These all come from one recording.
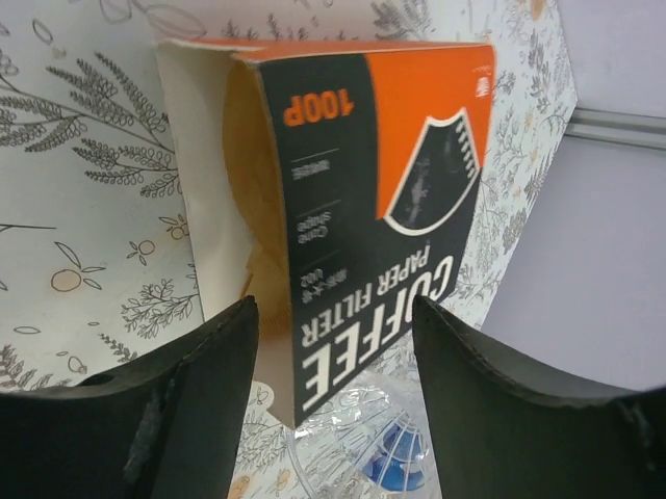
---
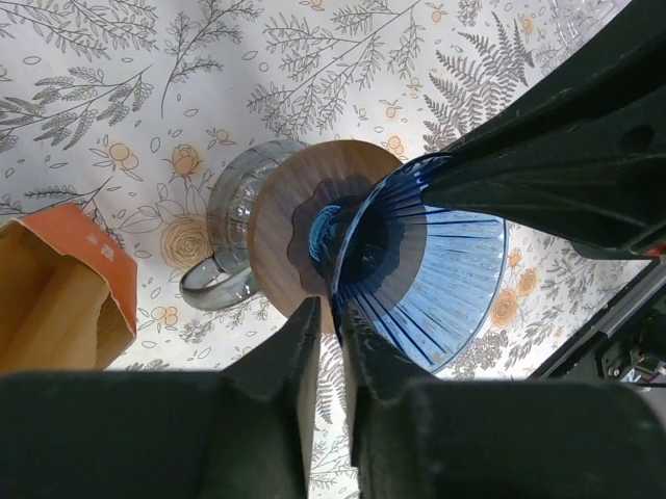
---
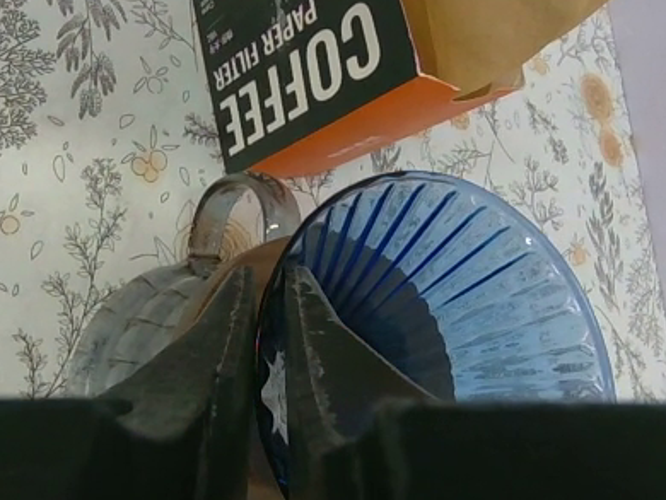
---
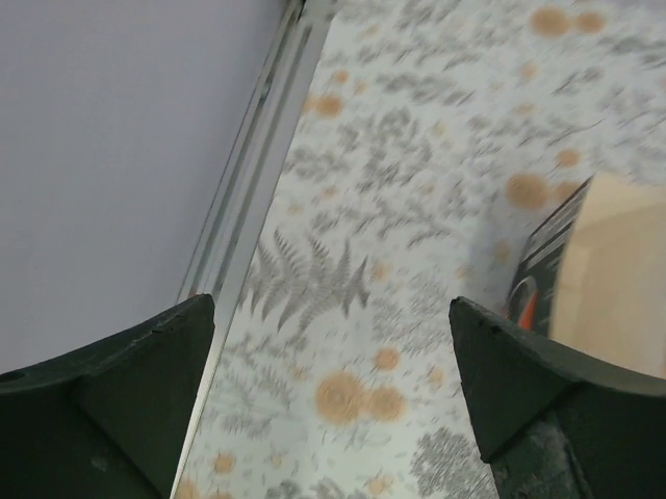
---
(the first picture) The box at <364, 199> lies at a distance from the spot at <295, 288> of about 3.8 centimeters.
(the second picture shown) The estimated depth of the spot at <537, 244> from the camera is 43.9 centimeters.
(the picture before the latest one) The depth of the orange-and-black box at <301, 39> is 26.2 centimeters.
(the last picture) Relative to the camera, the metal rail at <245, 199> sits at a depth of 44.2 centimeters.
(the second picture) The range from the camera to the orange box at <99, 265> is 15.7 centimeters.
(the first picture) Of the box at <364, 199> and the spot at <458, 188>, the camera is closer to the box at <364, 199>.
